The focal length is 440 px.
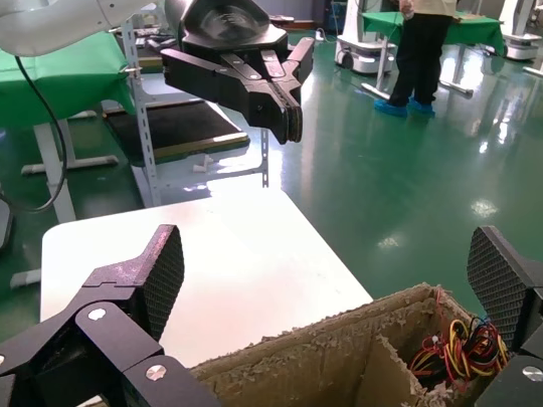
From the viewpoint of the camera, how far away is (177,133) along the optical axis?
1.963 metres

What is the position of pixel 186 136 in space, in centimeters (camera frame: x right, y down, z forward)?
(-36.6, -29.2, 193.7)

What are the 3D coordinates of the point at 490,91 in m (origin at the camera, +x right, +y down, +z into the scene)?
(2.020, -1.031, 3.937)

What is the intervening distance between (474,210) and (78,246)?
199.5 cm

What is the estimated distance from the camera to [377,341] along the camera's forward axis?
0.437 meters

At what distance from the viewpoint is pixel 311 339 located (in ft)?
1.379

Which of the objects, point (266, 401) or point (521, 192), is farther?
point (521, 192)

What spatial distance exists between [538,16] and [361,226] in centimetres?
478.1

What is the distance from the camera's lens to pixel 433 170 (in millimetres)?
2660

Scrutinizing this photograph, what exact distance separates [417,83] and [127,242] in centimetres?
297.3

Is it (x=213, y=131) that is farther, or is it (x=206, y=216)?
(x=213, y=131)

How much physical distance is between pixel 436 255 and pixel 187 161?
3.891ft

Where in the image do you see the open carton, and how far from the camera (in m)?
[339,367], 0.457 m

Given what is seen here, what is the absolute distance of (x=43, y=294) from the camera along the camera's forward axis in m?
0.843

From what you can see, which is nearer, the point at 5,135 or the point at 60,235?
the point at 60,235

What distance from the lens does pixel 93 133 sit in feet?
9.691

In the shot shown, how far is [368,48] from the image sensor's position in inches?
158.06

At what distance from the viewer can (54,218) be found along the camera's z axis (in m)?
2.162
